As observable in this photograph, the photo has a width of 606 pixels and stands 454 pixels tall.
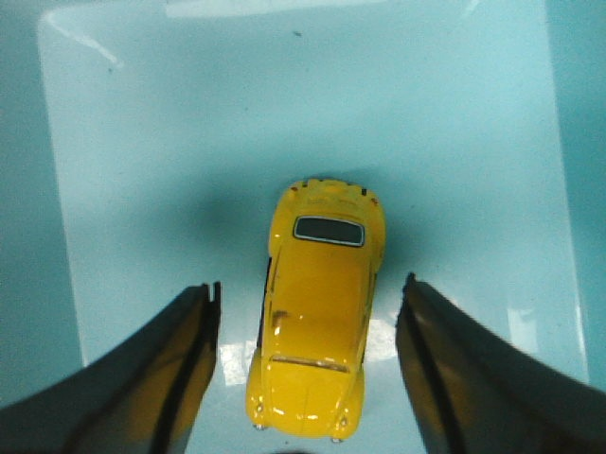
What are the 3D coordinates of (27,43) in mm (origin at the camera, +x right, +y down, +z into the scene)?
(-115, -68, 196)

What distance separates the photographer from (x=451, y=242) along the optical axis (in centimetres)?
20.1

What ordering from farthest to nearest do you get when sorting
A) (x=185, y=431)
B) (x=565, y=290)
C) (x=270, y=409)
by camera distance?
(x=565, y=290)
(x=270, y=409)
(x=185, y=431)

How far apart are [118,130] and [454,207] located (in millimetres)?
150

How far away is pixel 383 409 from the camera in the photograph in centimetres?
20.2

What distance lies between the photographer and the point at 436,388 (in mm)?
95

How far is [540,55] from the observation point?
0.20 metres

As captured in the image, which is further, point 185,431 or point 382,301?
point 382,301

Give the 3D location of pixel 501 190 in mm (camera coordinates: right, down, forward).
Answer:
(85, -7, 200)

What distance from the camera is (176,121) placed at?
8.06 inches

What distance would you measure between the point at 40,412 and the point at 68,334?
0.15 metres

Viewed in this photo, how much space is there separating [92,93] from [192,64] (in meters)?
0.05

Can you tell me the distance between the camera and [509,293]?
0.655ft

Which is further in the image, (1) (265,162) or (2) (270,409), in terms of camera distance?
(1) (265,162)

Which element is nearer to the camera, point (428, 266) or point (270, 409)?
point (270, 409)

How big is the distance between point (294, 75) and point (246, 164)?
4.4 centimetres

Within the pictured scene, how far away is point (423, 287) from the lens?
11.1 centimetres

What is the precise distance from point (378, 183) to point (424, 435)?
4.54 inches

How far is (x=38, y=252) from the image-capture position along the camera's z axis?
0.18 meters

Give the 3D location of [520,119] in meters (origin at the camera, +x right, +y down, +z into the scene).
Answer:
(0.093, -0.037, 0.200)

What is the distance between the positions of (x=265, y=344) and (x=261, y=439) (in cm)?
7.0

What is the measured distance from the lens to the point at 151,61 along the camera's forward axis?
20.5 cm

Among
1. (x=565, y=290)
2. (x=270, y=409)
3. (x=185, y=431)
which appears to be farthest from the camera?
(x=565, y=290)
